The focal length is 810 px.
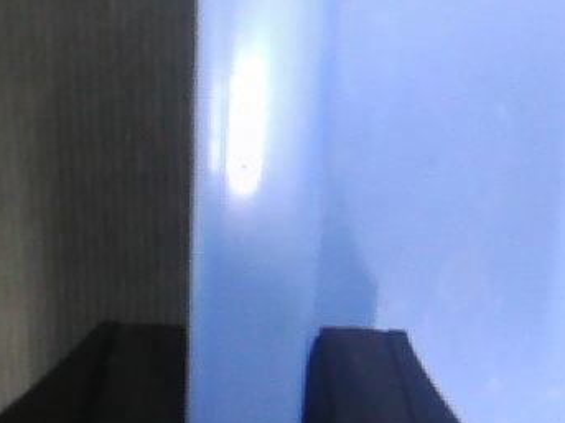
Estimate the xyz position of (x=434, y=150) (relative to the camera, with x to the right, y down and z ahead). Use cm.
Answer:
(2.6, -1.0, 14.0)

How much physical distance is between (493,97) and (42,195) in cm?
8.7

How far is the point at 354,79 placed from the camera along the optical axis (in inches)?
5.50

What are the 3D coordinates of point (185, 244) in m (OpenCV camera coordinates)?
(-0.019, 0.007, 0.160)

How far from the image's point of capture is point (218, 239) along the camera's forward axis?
3.68 inches

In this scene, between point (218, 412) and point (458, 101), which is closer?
point (218, 412)

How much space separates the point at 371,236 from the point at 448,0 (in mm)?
42

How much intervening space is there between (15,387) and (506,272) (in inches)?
4.07

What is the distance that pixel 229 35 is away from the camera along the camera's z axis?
0.091 meters

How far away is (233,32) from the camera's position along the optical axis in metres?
0.091

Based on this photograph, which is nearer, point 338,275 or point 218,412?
point 218,412

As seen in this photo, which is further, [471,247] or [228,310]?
[471,247]

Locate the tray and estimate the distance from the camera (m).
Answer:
[552,181], 0.144 m

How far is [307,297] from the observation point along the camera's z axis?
0.095 meters

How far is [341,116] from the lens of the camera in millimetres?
143

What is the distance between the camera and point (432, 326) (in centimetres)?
15.0

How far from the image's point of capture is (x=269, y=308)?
93 millimetres
